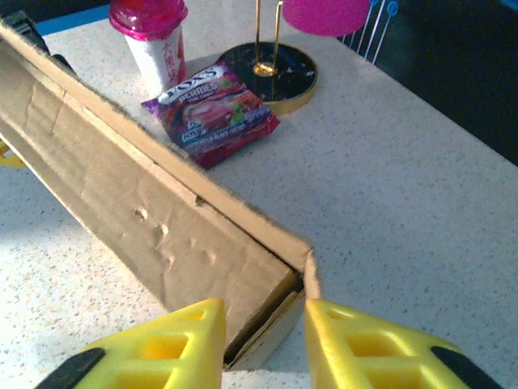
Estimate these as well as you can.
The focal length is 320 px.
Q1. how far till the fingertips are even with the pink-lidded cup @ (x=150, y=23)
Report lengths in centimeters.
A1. Something like 36.0cm.

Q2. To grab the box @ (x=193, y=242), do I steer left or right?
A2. Left, judging by the image.

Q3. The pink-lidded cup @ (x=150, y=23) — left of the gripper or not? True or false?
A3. true

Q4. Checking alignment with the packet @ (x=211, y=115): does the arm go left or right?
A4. The packet @ (x=211, y=115)? left.

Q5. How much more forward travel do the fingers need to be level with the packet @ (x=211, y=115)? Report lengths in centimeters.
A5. Roughly 31.2cm.

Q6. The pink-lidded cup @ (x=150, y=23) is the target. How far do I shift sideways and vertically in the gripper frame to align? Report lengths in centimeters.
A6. Move 13.5cm left and 9.2cm up.

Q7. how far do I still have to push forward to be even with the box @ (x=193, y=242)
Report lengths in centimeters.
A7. That'd be 5.4cm.

